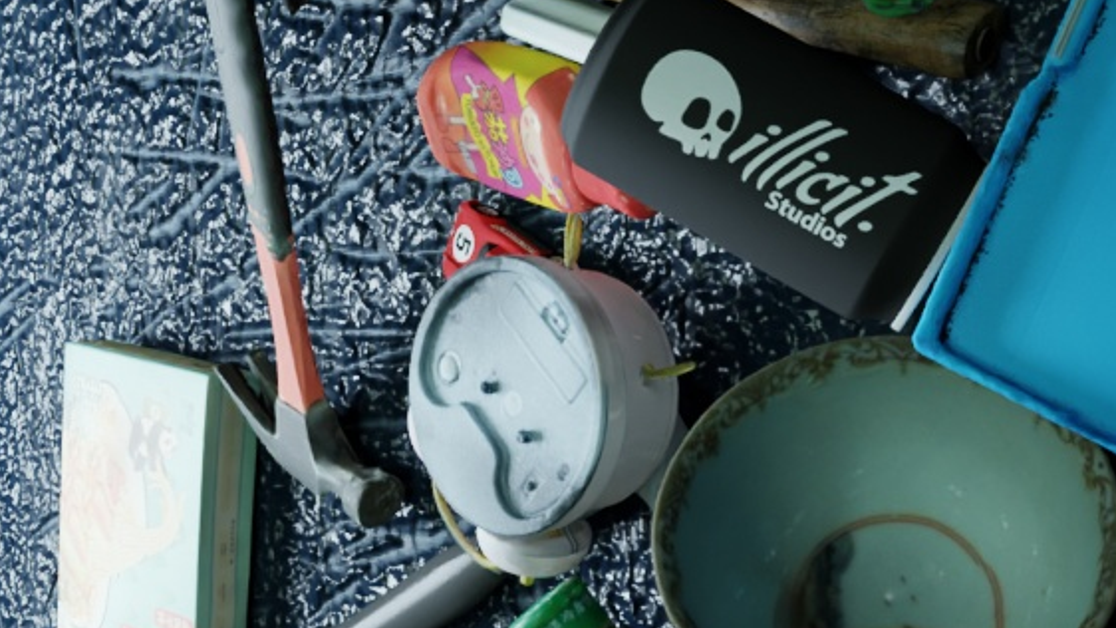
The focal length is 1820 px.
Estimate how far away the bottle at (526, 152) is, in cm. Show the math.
Edge pixels: (425, 133), (652, 210)
True span: about 10.6 cm
Span in pixels = sqrt((652 - 425)^2 + (210 - 133)^2) = 240 px
Depth = focal length * true span / span in pixels = 1820 * 10.6 / 240 = 80.4 cm
